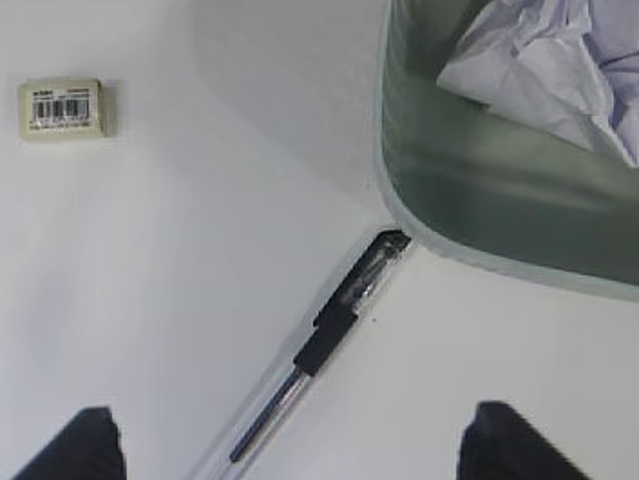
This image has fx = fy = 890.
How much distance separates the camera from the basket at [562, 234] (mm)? Approximately 352mm.
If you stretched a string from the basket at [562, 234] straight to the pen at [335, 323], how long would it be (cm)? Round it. roughly 10cm
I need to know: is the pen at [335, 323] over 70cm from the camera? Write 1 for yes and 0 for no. 0
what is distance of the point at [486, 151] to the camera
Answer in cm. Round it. The camera is 36cm from the point at [486, 151].
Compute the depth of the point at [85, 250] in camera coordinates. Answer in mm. It's about 358mm away.
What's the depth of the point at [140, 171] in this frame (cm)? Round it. Maybe 36cm.
